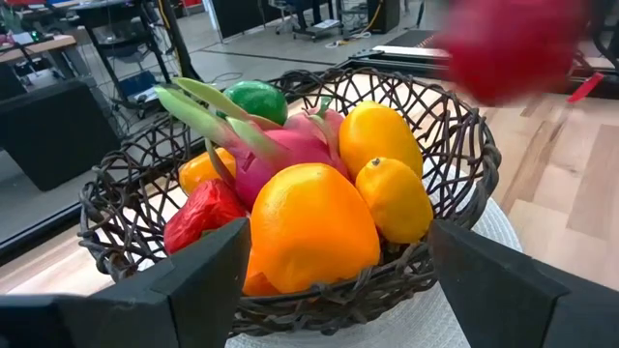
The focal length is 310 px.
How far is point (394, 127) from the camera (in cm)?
28.5
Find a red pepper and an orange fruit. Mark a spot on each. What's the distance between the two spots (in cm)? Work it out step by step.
Red pepper: pixel (211, 208), depth ≈ 24.2 cm
Orange fruit: pixel (374, 130), depth ≈ 28.2 cm
Difference in the image plane ≈ 15.0 cm
Depth difference = 28.2 - 24.2 = 4.0 cm
Total distance = √(difference in the image plane² + depth difference²) = √(15.0² + 4.0²) = 15.5 cm
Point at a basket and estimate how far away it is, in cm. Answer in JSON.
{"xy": [133, 197], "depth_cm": 27.9}
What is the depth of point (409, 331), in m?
0.226
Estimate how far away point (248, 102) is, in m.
0.319
